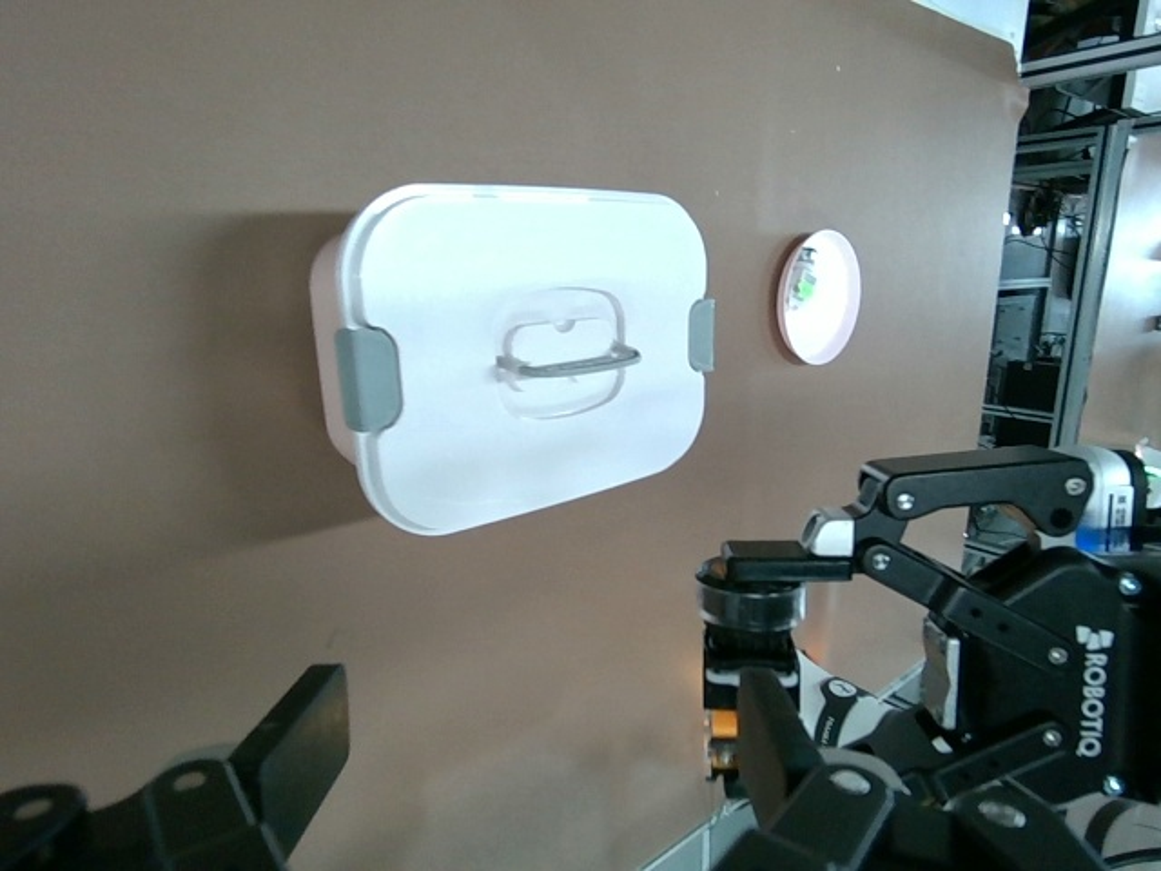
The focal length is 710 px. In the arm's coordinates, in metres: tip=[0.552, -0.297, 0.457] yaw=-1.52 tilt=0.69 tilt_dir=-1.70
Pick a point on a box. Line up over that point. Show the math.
Box: pixel (526, 374)
Where the gripper would land: (176, 435)
Offset right in the picture ≈ 0.198 m
Offset up in the picture ≈ 0.041 m
Picture right, in the arm's axes = (cos(yaw), sin(yaw)) = (cos(-1.52), sin(-1.52)) = (0.051, -0.999)
Picture up, in the arm's axes = (-sin(yaw), cos(yaw)) = (0.999, 0.051)
Move = offset right × picture right + offset up × picture up = 0.198 × (0.051, -0.999) + 0.041 × (0.999, 0.051) = (0.051, -0.196) m
Target = tip + move = (0.552, -0.297) + (0.051, -0.196) = (0.603, -0.493) m
Length of the move = √(0.051² + (-0.196)²) = 0.203 m
Lined up before moving (within 0.02 m)? 0.203 ≥ 0.02, so no
